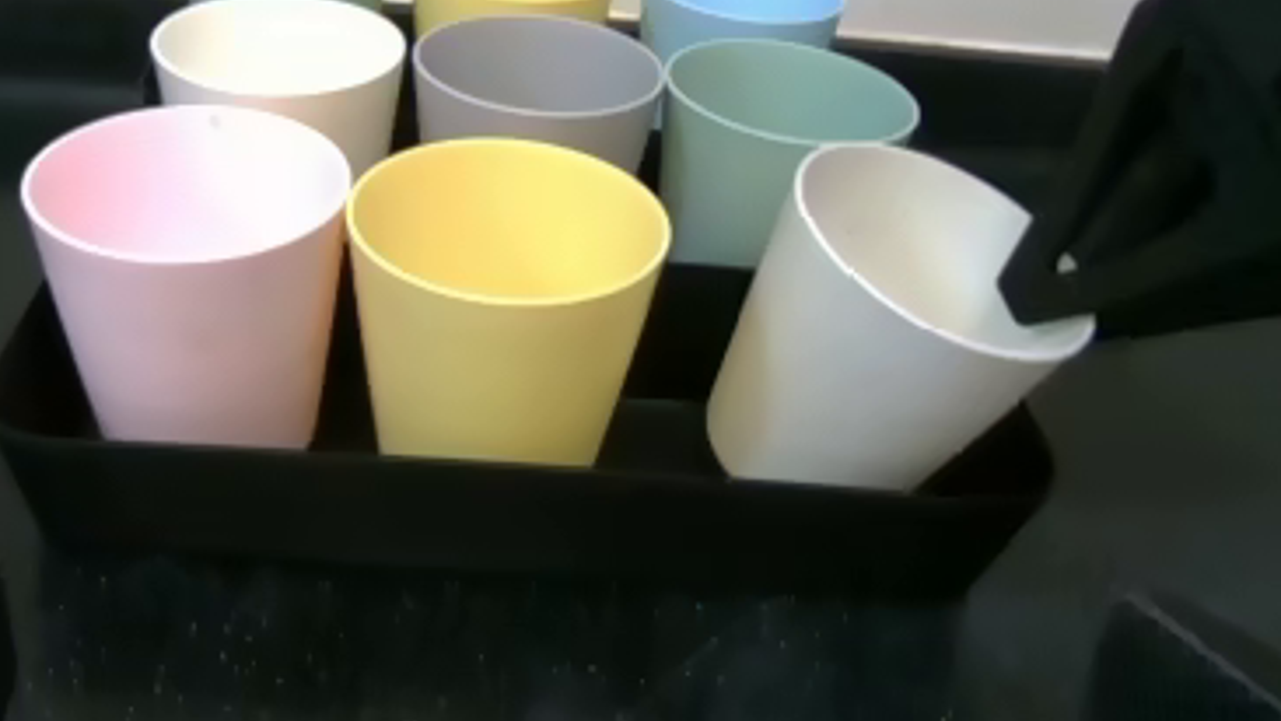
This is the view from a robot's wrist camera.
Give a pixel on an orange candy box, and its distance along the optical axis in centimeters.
No orange candy box in this image.
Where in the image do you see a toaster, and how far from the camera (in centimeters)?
Can't see any toaster.
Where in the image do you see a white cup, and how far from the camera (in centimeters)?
<883, 323>, 24.5 centimetres
